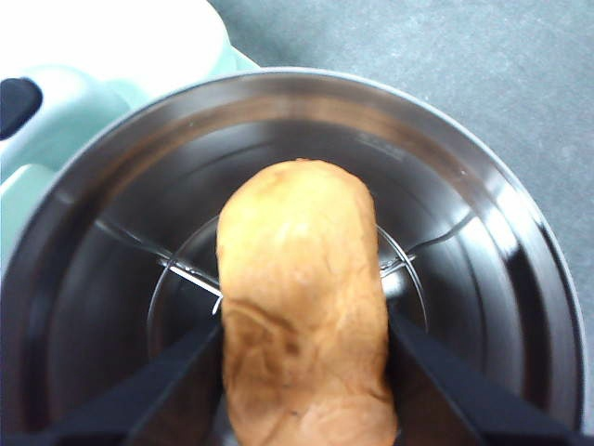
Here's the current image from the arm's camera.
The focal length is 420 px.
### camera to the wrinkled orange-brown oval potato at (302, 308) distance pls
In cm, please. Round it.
10 cm

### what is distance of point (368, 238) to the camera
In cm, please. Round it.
11 cm

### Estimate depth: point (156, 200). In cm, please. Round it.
13 cm

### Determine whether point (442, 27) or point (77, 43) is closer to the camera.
point (77, 43)

